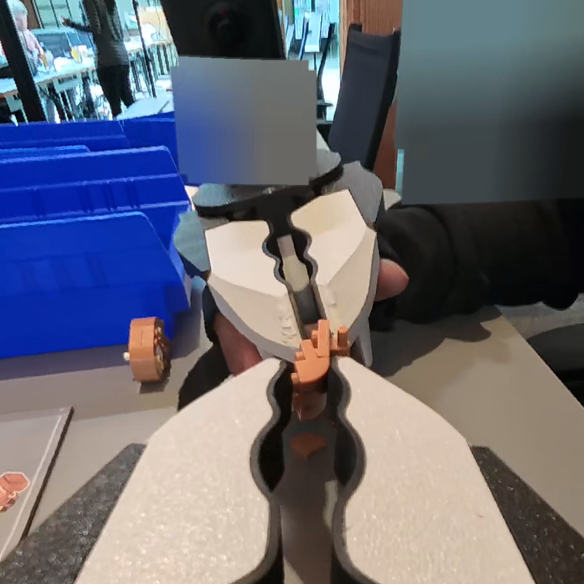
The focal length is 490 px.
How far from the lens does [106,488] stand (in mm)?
80

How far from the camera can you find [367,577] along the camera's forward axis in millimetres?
61

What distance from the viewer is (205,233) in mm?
225

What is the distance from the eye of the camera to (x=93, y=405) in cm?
32.3

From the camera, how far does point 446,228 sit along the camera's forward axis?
36.7cm

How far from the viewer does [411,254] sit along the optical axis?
35.6cm

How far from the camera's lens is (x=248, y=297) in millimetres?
171

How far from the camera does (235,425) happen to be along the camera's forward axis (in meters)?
0.096

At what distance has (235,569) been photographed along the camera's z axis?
63 millimetres
